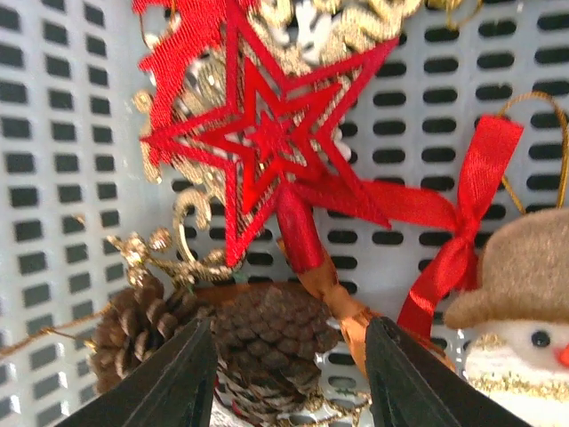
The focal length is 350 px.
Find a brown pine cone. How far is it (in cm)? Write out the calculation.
Position in the image: (269, 334)
Endpoints: (250, 291), (303, 403)
Span in the image = sqrt((303 - 250)^2 + (403 - 291)^2) = 124 px
True span ≈ 3.9 cm
Depth = focal length * true span / span in the image = 350 * 3.9 / 124 = 11.0 cm
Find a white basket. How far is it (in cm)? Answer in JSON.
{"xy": [72, 52], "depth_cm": 11.6}
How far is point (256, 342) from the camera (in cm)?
10.5
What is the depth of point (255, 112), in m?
0.12
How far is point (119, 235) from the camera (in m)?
0.13
